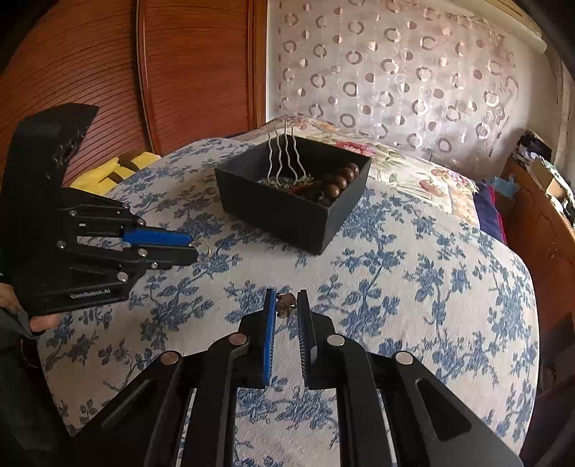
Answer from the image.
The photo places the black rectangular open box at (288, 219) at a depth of 194mm.
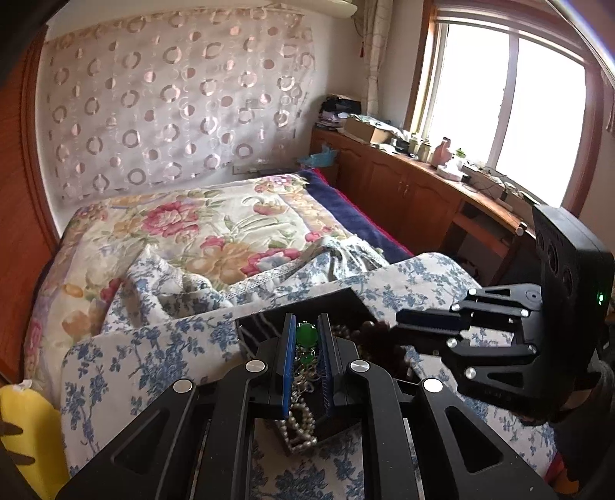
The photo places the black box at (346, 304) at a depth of 250mm.
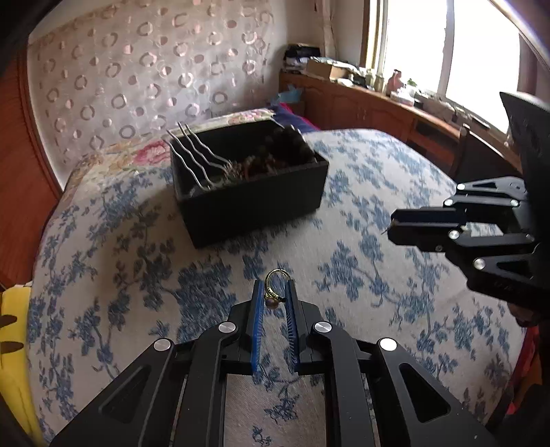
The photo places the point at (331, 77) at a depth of 1329mm.
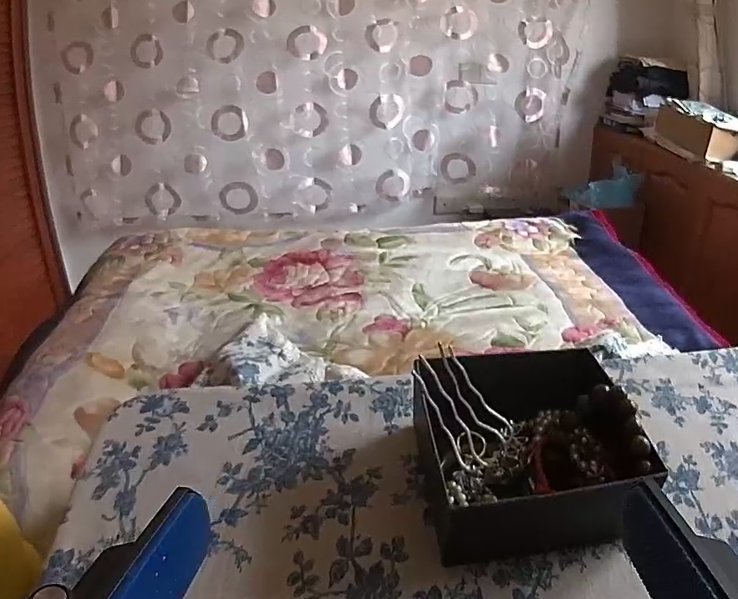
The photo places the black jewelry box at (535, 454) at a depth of 300mm.
